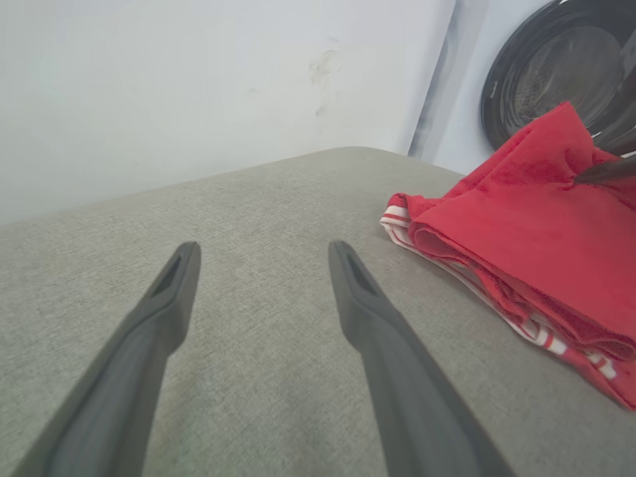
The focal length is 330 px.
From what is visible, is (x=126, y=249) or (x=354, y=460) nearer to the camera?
(x=354, y=460)

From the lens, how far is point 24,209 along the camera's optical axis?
385 millimetres

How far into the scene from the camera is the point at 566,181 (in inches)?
12.33

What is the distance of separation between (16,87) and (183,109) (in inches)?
8.72

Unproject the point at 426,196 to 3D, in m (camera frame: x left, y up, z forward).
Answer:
(-0.130, 0.051, 0.409)

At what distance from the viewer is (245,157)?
0.64 metres

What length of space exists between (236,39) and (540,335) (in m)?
0.56

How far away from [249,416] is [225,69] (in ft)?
1.77

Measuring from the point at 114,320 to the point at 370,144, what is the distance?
88.2 centimetres

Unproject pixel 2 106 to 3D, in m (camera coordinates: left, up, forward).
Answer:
(0.372, 0.156, 0.324)

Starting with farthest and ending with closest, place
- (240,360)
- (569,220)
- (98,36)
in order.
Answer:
1. (98,36)
2. (569,220)
3. (240,360)

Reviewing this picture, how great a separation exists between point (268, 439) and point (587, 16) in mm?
1190

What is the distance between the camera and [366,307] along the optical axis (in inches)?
3.14

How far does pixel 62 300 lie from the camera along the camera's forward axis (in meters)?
0.18

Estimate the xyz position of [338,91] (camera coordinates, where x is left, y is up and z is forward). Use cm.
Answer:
(-4.8, 34.3, 75.6)

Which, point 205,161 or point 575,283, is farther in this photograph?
point 205,161

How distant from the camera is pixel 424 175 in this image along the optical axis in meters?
0.49

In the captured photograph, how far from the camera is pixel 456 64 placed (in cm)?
97.0

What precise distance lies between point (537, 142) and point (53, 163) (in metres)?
0.56

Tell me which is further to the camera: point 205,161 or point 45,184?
point 205,161

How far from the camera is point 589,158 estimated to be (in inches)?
11.94

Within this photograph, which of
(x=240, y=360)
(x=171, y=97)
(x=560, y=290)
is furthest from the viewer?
(x=171, y=97)

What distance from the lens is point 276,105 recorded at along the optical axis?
63.8cm
